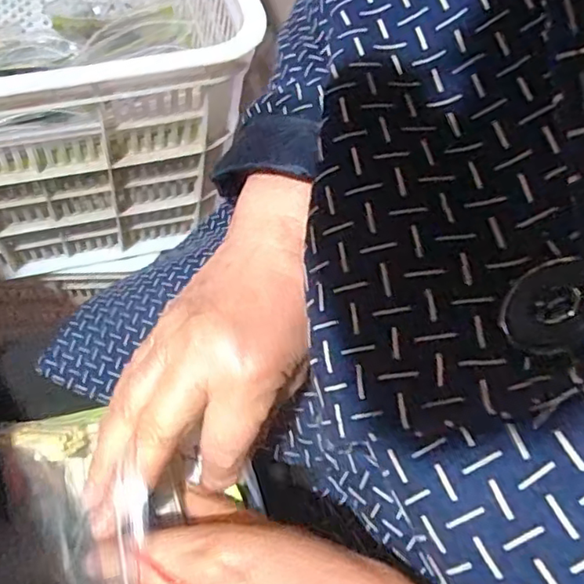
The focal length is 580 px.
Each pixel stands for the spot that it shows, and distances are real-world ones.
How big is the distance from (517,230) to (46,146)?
42.1cm

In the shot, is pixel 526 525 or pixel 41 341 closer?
pixel 526 525

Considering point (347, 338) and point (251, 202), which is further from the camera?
point (251, 202)

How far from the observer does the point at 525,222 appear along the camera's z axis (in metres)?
0.16

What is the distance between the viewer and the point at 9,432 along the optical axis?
14.94 inches

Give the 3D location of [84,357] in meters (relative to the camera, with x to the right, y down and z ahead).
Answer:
(-0.149, 0.047, 0.405)

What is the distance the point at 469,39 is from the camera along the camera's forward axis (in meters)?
0.18

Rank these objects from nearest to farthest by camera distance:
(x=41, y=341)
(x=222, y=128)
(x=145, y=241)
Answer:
(x=222, y=128), (x=145, y=241), (x=41, y=341)

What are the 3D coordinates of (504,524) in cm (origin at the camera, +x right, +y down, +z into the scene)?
(4.6, 5.1, 14.9)

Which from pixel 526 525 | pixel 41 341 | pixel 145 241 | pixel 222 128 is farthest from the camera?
pixel 41 341

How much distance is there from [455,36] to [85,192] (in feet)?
1.45

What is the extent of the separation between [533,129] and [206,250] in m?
0.31

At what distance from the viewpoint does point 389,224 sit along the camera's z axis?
16.7 centimetres

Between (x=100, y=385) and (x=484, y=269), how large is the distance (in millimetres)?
305

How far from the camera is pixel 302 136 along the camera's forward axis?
0.928 ft

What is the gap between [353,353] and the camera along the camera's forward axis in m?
0.17

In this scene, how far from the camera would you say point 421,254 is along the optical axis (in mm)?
165

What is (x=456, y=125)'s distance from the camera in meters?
0.18

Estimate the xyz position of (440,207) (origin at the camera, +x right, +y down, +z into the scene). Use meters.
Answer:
(0.040, -0.024, 0.167)

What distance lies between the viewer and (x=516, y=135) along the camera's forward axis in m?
0.17

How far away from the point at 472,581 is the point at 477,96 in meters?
0.13

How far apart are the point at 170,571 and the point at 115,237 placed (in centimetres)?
48.2

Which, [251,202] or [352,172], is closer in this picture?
[352,172]
